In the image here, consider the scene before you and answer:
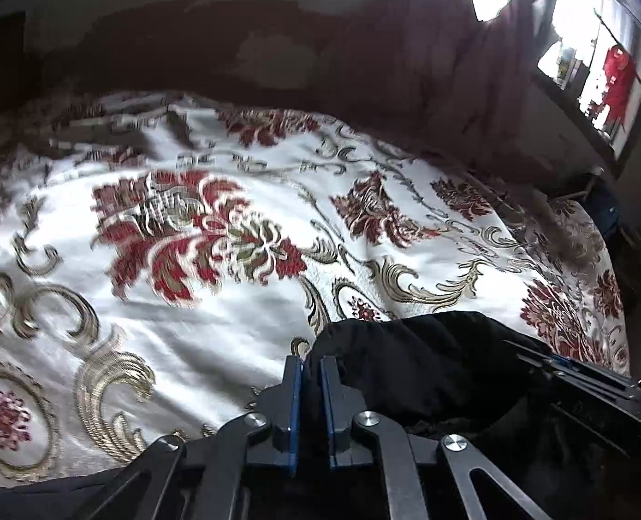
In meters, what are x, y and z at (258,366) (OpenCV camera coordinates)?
(-0.037, 0.064, 0.159)

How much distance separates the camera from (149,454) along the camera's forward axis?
0.173 feet

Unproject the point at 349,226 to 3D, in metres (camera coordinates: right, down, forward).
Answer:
(0.036, -0.042, 0.353)

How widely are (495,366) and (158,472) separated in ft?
0.588

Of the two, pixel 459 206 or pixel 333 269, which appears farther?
pixel 459 206

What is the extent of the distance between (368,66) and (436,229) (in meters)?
0.531

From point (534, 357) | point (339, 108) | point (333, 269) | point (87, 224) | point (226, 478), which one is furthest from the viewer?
point (339, 108)

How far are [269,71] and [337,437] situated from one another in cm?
84.4

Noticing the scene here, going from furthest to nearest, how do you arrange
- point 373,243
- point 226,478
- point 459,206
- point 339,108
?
point 339,108 > point 459,206 > point 373,243 > point 226,478

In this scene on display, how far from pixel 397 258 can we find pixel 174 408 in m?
0.262

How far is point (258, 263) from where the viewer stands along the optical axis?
0.208m

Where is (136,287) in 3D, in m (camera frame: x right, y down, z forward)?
(-0.116, 0.014, 0.152)

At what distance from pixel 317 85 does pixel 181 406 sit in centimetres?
80.1

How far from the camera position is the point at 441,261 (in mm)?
306

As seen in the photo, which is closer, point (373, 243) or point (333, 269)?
point (333, 269)

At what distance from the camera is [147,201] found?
203mm

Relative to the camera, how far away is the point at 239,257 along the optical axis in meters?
0.204

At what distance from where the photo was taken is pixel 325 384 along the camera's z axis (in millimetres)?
93

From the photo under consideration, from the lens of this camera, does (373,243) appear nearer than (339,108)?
Yes

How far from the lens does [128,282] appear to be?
0.151 meters

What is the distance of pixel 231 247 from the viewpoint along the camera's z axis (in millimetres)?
206

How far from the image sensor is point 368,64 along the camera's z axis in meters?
0.633

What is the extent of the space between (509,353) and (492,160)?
0.913 m
